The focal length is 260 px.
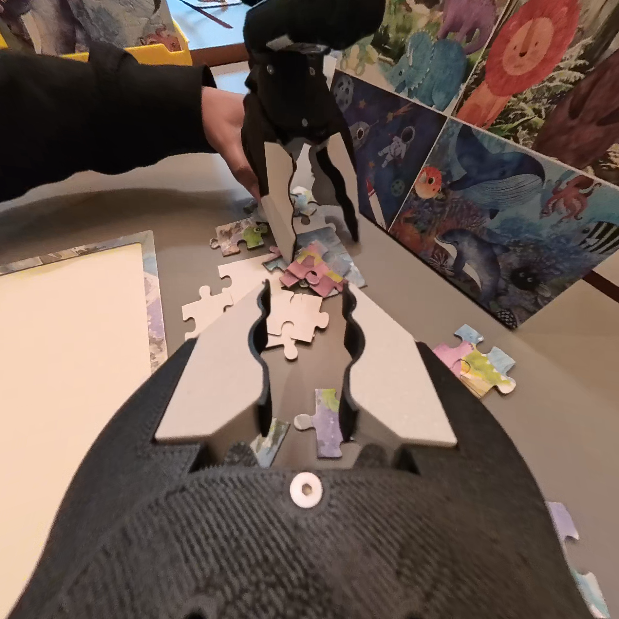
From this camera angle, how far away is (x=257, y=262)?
271mm

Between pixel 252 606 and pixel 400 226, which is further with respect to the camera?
pixel 400 226

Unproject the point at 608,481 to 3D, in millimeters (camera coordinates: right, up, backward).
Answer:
(187, -107, -167)

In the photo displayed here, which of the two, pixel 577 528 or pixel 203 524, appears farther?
pixel 577 528

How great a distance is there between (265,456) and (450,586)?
15.4cm

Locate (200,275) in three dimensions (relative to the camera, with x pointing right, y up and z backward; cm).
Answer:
(-10.8, 3.4, -26.1)

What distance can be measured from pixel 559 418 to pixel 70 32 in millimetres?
694

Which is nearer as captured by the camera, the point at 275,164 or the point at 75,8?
the point at 275,164

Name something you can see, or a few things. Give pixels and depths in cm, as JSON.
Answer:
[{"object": "puzzle tray", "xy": [71, 333], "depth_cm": 22.4}]

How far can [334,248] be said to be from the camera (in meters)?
0.281

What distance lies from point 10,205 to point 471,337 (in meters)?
0.537

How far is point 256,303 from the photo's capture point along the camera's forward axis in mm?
112

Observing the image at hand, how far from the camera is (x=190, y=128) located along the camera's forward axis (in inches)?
10.44

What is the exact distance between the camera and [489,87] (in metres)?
0.192

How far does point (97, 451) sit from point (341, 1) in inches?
8.78

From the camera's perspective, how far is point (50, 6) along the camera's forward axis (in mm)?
337

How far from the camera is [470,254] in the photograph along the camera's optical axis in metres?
0.235

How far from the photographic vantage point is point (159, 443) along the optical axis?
62mm
